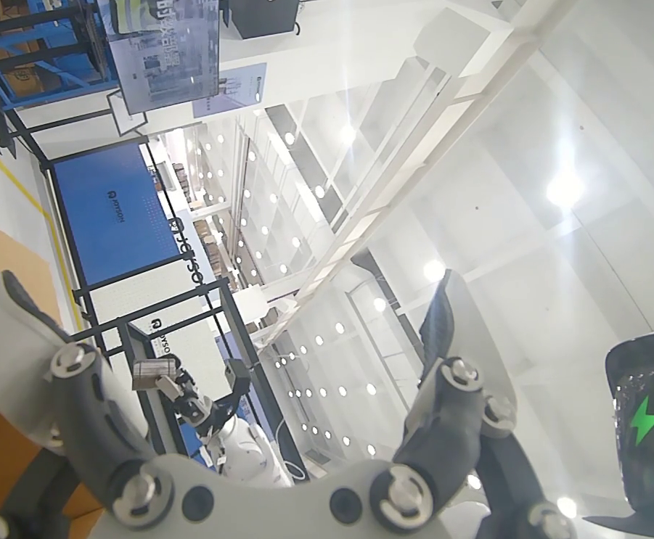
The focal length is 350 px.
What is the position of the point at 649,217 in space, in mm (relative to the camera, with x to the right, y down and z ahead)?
(3481, -565, 4026)

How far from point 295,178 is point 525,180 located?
3240 mm

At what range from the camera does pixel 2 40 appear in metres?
2.034

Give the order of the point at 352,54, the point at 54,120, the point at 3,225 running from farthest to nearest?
the point at 352,54, the point at 54,120, the point at 3,225

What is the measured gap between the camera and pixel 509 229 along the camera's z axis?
189.24 inches

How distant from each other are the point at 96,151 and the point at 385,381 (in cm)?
543.4

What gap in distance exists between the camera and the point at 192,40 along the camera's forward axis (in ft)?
7.600

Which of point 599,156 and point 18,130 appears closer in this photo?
point 18,130

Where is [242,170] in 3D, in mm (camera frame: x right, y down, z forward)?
(-1480, -1748, 5914)

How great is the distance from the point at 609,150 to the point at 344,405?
5.346m

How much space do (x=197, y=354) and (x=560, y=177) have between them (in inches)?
180.70

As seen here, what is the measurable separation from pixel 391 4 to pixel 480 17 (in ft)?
3.150

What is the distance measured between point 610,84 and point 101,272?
18.130 feet

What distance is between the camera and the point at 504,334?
16.879 ft

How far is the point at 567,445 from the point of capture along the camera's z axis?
4.815 meters

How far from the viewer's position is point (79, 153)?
10.740ft

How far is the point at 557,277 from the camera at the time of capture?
463.2 centimetres

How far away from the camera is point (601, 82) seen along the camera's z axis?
12.683 ft

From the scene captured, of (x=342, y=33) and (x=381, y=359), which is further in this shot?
(x=381, y=359)

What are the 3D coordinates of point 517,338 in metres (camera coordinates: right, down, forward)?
(2.563, 0.927, 5.046)

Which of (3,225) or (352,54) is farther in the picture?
(352,54)

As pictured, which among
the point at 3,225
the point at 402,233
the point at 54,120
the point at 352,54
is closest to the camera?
the point at 3,225

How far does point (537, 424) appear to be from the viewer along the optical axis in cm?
496.4
